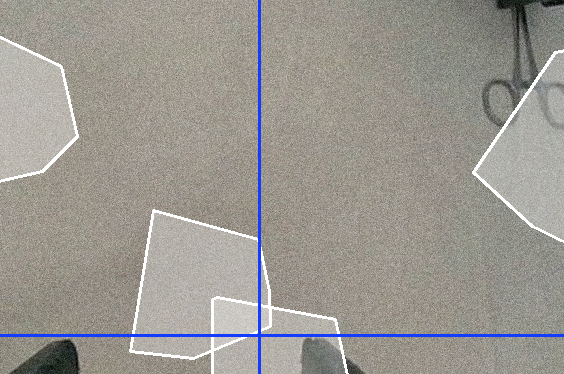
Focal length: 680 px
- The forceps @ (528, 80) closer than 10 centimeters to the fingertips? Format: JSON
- {"result": false}
